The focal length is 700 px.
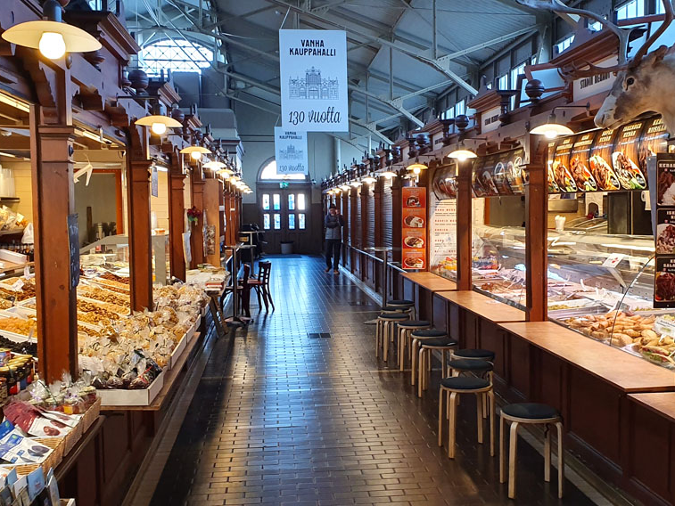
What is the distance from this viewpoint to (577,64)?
5.11 metres

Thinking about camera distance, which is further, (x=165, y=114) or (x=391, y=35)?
(x=391, y=35)

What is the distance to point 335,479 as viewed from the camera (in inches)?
198

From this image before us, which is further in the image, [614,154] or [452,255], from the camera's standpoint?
[452,255]

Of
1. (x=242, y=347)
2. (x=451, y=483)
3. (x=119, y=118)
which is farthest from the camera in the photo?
(x=242, y=347)

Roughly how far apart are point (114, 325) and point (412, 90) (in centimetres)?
1519

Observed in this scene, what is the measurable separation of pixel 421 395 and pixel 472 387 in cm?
194

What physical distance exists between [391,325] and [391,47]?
6865 millimetres

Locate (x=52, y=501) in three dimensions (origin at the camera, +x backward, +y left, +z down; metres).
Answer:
(-2.75, 1.08, 0.95)

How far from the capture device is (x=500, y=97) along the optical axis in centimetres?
669

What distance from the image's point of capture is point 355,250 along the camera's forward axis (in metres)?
18.9

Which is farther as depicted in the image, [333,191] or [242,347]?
[333,191]

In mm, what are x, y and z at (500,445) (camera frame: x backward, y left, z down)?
(-4941, -1177, 1392)

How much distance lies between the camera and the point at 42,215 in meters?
4.10

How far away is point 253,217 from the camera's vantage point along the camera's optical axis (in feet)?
95.2

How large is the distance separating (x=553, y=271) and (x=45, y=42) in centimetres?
497

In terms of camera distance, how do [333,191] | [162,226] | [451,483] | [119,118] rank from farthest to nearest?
1. [333,191]
2. [162,226]
3. [119,118]
4. [451,483]

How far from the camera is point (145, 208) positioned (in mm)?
6749

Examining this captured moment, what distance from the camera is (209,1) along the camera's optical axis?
57.8 ft

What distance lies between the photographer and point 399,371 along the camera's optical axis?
27.0 feet

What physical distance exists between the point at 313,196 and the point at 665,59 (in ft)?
84.2

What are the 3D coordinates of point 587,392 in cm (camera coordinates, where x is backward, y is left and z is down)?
(-512, -188, 105)

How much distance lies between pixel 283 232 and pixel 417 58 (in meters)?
17.1
